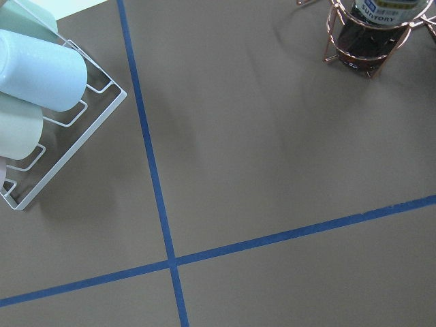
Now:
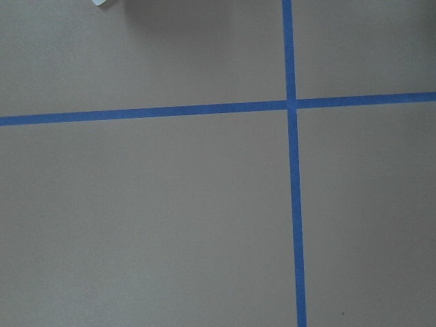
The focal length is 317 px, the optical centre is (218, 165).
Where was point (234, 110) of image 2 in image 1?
[127, 275]
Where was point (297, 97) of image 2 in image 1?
[175, 256]
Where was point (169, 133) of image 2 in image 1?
[81, 303]
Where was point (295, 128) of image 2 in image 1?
[178, 283]
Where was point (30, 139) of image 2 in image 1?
out of view
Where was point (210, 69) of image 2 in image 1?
[105, 244]
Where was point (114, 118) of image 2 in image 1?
[39, 297]
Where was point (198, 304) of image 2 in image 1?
out of view
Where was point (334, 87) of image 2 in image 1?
[204, 242]
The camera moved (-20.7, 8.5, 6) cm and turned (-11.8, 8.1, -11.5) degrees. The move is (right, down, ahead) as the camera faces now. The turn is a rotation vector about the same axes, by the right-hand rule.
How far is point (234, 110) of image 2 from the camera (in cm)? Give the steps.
Same point in image 1: (127, 275)
Lens distortion: small
Corrected for the turn = (127, 275) rotated by (11.8, -8.1, 11.5) degrees = (67, 185)
Shift in x = 67 - 234 = -167 px
Pixels from centre = 67 - 218 = -151 px
Depth = (focal length * move right - pixels from centre * move ahead) / shift = (317 * (-20.7) - (-151) * 6) / (-167) = (-6561.9 - (-906)) / (-167) = -5655.9 / (-167) = 33.9 cm
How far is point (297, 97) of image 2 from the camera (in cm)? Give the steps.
Same point in image 1: (175, 256)
Lens distortion: small
Corrected for the turn = (175, 256) rotated by (11.8, -8.1, 11.5) degrees = (120, 176)
Shift in x = 120 - 297 = -177 px
Pixels from centre = 120 - 218 = -98 px
Depth = (focal length * move right - pixels from centre * move ahead) / shift = (317 * (-20.7) - (-98) * 6) / (-177) = (-6561.9 - (-588)) / (-177) = -5973.9 / (-177) = 33.8 cm
